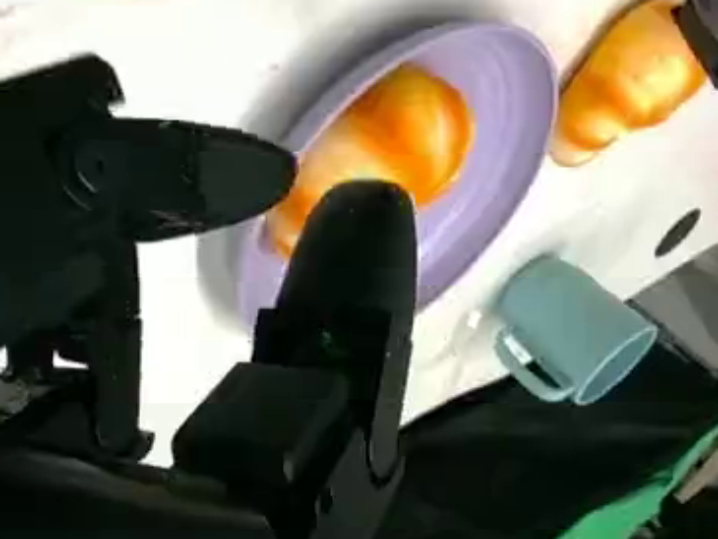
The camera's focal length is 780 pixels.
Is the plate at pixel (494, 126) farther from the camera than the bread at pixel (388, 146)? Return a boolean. true
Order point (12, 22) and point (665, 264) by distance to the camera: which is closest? point (12, 22)
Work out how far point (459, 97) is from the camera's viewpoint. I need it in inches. 13.4
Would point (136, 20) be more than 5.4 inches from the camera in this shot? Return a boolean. true
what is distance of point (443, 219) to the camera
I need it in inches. 17.7
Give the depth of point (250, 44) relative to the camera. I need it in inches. 11.4
